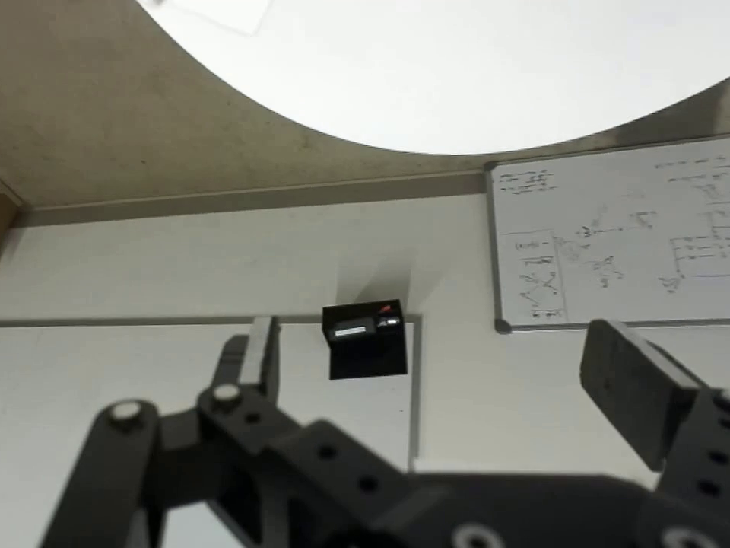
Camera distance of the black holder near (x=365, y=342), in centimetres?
146.9cm.
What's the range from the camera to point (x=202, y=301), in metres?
1.706m.
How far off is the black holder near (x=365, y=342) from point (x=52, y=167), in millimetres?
1427mm.
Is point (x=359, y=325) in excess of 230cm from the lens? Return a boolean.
False
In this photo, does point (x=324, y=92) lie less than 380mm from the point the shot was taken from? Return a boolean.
False
